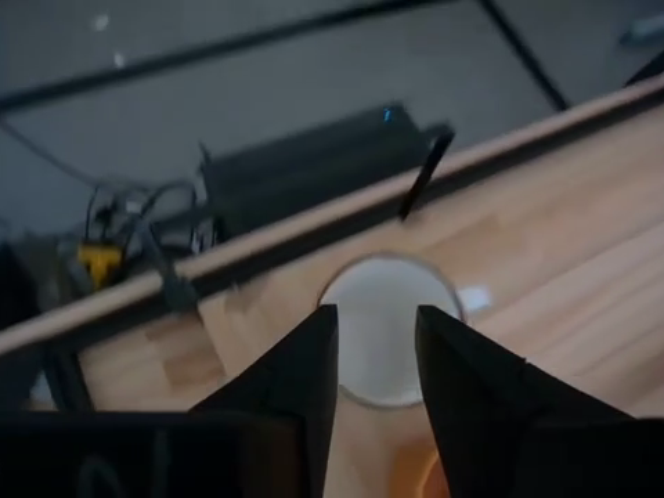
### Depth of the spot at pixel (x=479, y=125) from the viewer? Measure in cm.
It's about 161.9 centimetres away.

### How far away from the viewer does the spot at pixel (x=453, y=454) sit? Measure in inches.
I'd say 3.2 inches.

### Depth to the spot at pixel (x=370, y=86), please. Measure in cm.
It's roughly 161.0 centimetres from the lens.

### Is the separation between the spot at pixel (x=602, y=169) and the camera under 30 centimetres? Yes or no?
no

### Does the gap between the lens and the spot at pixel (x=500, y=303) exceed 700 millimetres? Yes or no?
no

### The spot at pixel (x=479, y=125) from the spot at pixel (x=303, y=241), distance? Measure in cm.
The distance is about 138.7 centimetres.

